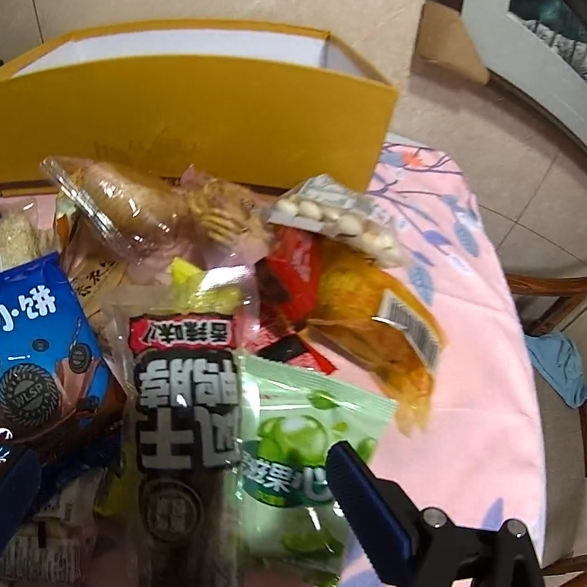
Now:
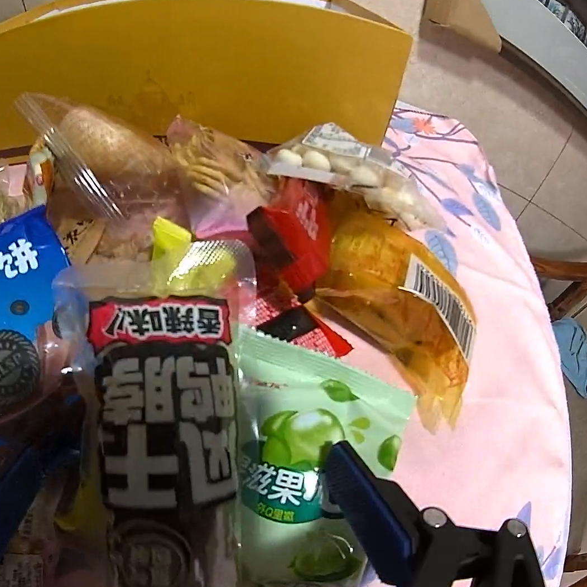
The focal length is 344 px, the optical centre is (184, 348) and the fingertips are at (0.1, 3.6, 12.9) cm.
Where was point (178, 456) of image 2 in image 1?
[193, 431]
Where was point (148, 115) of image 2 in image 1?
[164, 155]
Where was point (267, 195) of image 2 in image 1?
[269, 240]
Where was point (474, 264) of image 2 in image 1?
[449, 290]
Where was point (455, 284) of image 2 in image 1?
[424, 312]
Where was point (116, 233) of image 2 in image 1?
[136, 273]
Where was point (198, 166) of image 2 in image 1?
[210, 216]
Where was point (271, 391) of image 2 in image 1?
[265, 401]
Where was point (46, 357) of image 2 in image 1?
[64, 387]
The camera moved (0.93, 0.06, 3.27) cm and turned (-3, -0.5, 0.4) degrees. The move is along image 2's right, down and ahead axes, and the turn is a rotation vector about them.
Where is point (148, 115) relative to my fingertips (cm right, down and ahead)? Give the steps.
Match in image 1: (164, 155)
Lens distortion: too large to triangulate
Estimated depth ≈ 18.6 cm
Right of the camera ≈ -2.4 cm
Down from the camera ≈ -15.3 cm
From the fingertips = (right, down, depth) − fingertips = (-2.4, -15.3, 18.6) − (0.1, 3.6, 12.9) = (-2.5, -18.9, 5.7) cm
Is that point where the fingertips would close? no
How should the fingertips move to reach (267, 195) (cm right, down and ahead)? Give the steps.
Match in image 1: (269, 240)
Lens distortion: too large to triangulate
Estimated depth ≈ 13.8 cm
Right of the camera ≈ 3.7 cm
Down from the camera ≈ -6.8 cm
From the fingertips = (right, down, depth) − fingertips = (3.7, -6.8, 13.8) − (0.1, 3.6, 12.9) = (3.6, -10.4, 0.9) cm
Is that point where the fingertips would close? no
